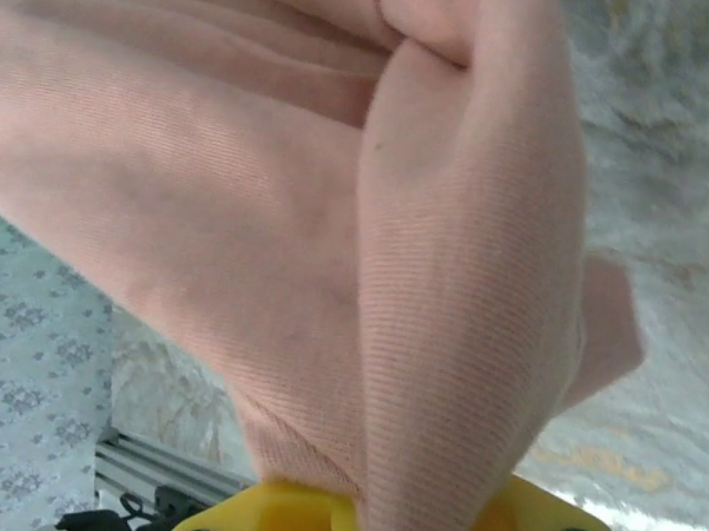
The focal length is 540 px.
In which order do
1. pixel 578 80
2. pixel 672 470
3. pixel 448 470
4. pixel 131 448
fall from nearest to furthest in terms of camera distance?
pixel 448 470, pixel 672 470, pixel 578 80, pixel 131 448

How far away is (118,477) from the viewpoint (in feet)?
2.517

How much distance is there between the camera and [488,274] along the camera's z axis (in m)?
0.071

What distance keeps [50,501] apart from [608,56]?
0.880m

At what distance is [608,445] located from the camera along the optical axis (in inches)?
11.68

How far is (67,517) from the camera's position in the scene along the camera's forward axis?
0.515 metres

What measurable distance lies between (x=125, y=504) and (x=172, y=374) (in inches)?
8.61

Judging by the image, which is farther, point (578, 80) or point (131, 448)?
point (131, 448)

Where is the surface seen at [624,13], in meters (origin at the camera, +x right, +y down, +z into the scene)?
(0.153, -0.143, 0.296)

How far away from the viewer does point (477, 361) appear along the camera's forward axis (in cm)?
6.7

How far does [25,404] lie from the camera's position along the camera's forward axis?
764 millimetres

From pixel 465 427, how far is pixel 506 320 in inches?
0.59

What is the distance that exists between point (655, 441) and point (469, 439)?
0.271 meters

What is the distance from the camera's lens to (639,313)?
28.7 cm

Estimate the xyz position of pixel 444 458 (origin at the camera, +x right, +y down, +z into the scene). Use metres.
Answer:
(0.011, 0.023, 0.063)

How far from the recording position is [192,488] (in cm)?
62.8

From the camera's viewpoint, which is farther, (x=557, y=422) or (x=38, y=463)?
(x=38, y=463)

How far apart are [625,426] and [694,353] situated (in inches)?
2.19

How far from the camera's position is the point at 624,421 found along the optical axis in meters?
0.291

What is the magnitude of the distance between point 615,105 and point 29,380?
2.637 ft

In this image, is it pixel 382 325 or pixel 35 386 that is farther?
pixel 35 386

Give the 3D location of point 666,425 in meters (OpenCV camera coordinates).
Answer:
(0.165, 0.084, 0.276)

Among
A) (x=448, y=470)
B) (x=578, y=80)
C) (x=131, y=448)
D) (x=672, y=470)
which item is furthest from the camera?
(x=131, y=448)
